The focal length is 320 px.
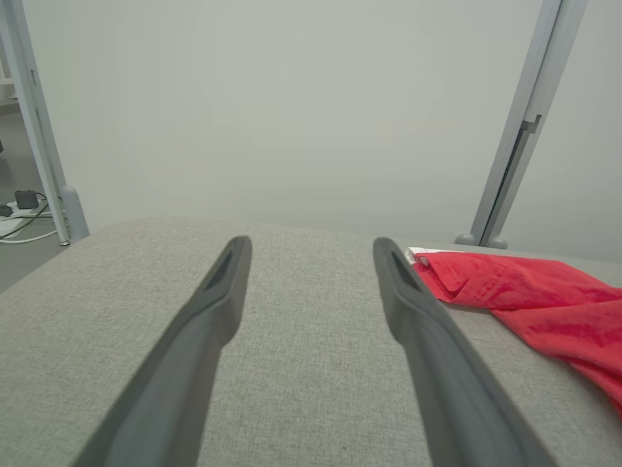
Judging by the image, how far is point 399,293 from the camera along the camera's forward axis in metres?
0.078

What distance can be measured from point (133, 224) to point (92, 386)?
0.264 metres

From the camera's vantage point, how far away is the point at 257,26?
21.94 inches

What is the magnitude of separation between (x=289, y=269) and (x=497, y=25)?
0.532m

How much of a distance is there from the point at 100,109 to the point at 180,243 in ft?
1.642

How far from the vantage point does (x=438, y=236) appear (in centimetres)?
69.5

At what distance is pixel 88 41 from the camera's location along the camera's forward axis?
61.2cm

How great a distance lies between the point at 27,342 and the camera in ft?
0.794

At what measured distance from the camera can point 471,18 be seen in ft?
1.642

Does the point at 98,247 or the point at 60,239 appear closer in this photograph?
the point at 98,247

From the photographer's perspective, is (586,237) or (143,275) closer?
(143,275)

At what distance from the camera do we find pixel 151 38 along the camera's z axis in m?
0.593

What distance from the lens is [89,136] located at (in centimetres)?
71.1

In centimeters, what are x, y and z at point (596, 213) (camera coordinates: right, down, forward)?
(58.5, -4.1, 61.7)

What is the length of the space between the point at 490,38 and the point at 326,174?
14.66 inches

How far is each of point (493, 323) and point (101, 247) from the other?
411 millimetres

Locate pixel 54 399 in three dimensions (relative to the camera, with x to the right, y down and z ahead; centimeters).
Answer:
(-16.1, 10.4, 20.2)

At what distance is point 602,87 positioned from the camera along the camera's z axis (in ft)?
1.681

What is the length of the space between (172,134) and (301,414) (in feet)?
2.117

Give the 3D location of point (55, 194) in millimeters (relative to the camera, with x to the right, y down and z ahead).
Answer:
(-714, -110, 900)

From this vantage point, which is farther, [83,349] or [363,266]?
[363,266]

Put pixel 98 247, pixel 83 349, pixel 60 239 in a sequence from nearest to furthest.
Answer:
pixel 83 349 → pixel 98 247 → pixel 60 239

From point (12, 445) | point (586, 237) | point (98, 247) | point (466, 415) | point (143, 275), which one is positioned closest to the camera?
point (466, 415)
